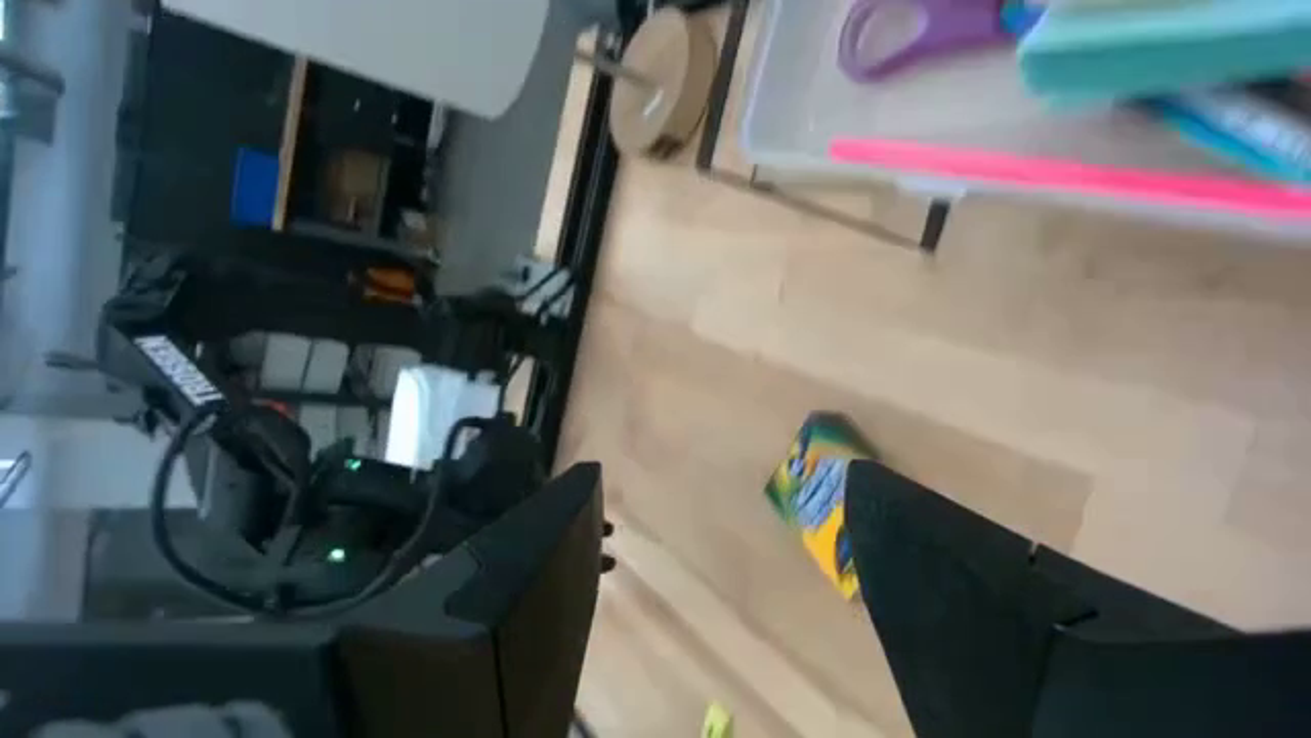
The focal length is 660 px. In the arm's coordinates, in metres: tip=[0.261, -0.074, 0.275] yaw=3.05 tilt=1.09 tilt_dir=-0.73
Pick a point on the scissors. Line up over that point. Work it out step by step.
Scissors: at (898, 31)
Spot straight below the gripper: (1281, 496)
Error right in the picture ≈ -0.046 m
Error up in the picture ≈ 0.171 m
Picture right, in the arm's axes = (cos(yaw), sin(yaw)) = (cos(3.05), sin(3.05)) = (-0.996, 0.091)
Picture up, in the arm's axes = (-sin(yaw), cos(yaw)) = (-0.091, -0.996)
Move = error right * picture right + error up * picture up = -0.046 * (-0.996, 0.091) + 0.171 * (-0.091, -0.996) = (0.030, -0.175) m
Goal = tip + move = (0.261, -0.074) + (0.030, -0.175) = (0.291, -0.249) m
Length of the move = sqrt(0.030^2 + (-0.175)^2) = 0.178 m
Lined up before the move (within 0.02 m)? 0.178 >= 0.02, so no
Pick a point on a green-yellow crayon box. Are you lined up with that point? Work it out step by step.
Green-yellow crayon box: at (808, 482)
Spot straight below the gripper: (1281, 496)
Error right in the picture ≈ -0.225 m
Error up in the picture ≈ 0.010 m
Picture right, in the arm's axes = (cos(yaw), sin(yaw)) = (cos(3.05), sin(3.05)) = (-0.996, 0.091)
Picture up, in the arm's axes = (-sin(yaw), cos(yaw)) = (-0.091, -0.996)
Move = error right * picture right + error up * picture up = -0.225 * (-0.996, 0.091) + 0.010 * (-0.091, -0.996) = (0.223, -0.030) m
Goal = tip + move = (0.261, -0.074) + (0.223, -0.030) = (0.484, -0.104) m
Length of the move = sqrt(0.223^2 + (-0.030)^2) = 0.225 m
Lined up (within 0.02 m)? 0.225 >= 0.02, so no
